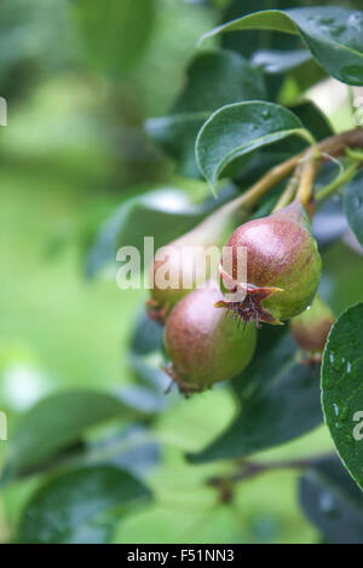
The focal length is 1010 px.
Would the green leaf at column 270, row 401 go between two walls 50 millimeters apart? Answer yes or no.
Yes
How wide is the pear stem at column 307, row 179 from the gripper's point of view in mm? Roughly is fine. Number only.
4
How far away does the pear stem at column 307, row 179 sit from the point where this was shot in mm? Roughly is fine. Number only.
284
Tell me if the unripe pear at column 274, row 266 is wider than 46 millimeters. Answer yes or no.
No
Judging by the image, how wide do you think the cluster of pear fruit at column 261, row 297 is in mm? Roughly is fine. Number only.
55
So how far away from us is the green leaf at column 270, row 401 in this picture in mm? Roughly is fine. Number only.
380
